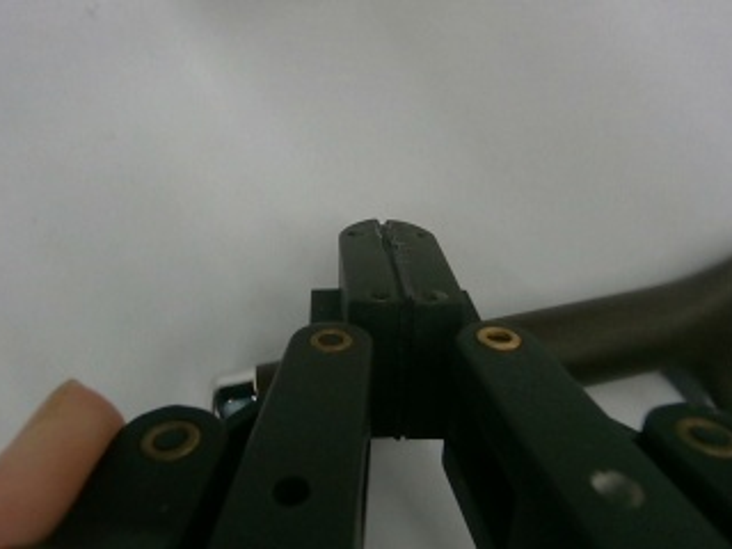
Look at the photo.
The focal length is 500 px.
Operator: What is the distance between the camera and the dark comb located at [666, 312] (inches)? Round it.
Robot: 4 inches.
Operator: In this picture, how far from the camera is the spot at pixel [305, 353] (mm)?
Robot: 71 millimetres.
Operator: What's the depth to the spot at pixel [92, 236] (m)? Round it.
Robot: 0.11 metres.
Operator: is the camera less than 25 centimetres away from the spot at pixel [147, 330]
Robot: Yes.
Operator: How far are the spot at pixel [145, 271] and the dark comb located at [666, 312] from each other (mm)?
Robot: 116 millimetres.
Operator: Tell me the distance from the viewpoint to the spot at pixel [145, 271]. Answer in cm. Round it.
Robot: 11 centimetres.
